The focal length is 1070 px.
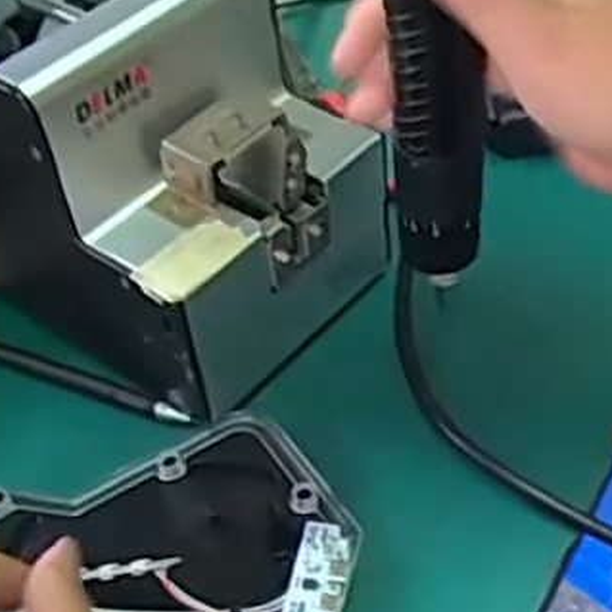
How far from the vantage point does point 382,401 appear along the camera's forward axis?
45.3cm

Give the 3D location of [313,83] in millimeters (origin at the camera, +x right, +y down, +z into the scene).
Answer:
(5, -125, 613)

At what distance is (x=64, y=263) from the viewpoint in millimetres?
524

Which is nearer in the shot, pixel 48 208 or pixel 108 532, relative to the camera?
pixel 108 532

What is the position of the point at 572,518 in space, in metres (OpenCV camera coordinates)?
(0.103, 0.082, 0.403)

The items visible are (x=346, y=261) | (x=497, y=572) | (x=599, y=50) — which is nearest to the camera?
(x=599, y=50)

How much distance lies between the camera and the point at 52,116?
15.53 inches

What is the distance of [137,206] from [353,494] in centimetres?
14.3

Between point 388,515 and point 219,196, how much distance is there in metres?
0.142

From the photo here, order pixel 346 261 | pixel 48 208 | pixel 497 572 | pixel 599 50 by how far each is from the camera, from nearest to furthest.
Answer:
1. pixel 599 50
2. pixel 497 572
3. pixel 346 261
4. pixel 48 208

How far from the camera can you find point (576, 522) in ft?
1.321

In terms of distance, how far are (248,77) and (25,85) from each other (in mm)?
111

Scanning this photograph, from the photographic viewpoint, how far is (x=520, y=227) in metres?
0.555

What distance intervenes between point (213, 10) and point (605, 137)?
6.68 inches

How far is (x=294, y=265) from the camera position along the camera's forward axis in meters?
0.446

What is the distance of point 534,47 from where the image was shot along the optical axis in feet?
1.134

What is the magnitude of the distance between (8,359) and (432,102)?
233 mm

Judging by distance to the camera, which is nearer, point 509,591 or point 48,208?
point 509,591

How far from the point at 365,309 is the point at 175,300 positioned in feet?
0.381

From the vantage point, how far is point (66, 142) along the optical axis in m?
0.403

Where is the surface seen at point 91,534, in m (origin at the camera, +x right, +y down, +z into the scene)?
(-0.083, 0.089, 0.413)

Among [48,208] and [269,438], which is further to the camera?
[48,208]

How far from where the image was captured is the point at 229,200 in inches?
16.88
